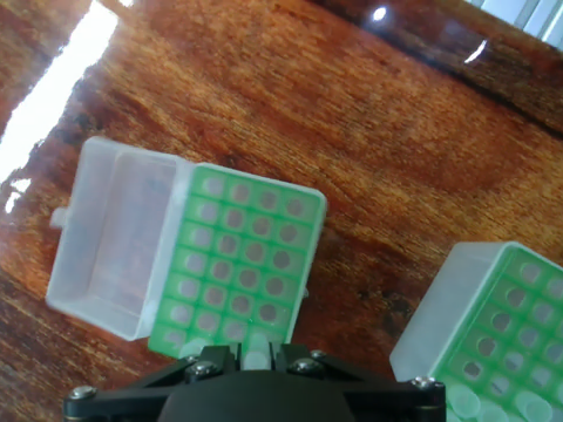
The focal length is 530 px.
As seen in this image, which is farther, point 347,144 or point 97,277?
point 347,144

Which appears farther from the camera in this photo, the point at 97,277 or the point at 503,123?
the point at 503,123

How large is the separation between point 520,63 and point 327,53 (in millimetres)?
160

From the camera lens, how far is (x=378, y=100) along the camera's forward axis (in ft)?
1.497

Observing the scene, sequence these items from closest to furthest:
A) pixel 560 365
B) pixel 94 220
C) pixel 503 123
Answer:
pixel 560 365
pixel 94 220
pixel 503 123

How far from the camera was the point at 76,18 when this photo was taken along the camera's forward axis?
1.557 feet

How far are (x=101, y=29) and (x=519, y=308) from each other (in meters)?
0.404

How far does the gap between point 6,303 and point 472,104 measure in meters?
0.445

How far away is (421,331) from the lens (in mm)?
398

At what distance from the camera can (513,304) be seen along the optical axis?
31.7 cm

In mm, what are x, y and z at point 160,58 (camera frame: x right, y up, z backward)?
(-108, 136, -469)

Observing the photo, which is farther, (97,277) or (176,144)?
(176,144)

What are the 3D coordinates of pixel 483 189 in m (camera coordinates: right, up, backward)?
(0.169, 0.018, -0.449)

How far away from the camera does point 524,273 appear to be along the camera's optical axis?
31.7 centimetres

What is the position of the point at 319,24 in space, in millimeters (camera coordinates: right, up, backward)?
(33, 162, -460)

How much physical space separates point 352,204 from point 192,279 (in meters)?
0.184

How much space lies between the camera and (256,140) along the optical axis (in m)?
0.463

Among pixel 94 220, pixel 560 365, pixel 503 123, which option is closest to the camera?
pixel 560 365

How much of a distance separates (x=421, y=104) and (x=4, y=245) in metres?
0.391

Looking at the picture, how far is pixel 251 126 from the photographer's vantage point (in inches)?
18.23

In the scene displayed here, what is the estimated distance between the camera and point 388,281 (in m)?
0.454

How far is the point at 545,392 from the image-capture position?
1.022ft

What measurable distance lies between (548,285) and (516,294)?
18 mm
